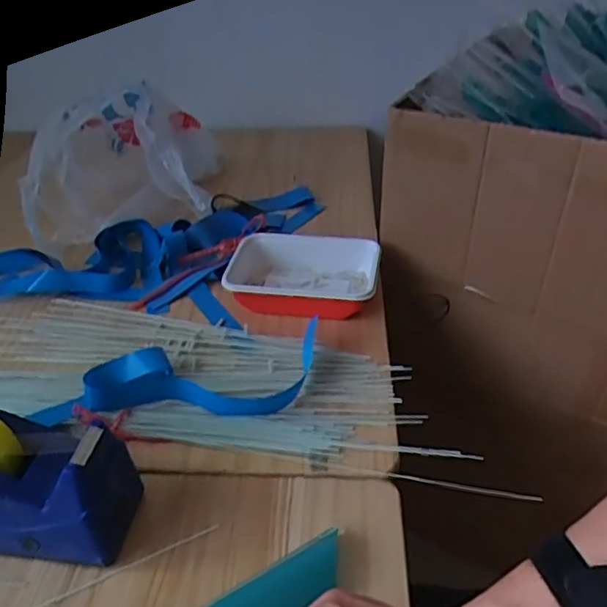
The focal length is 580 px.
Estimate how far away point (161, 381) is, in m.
0.54
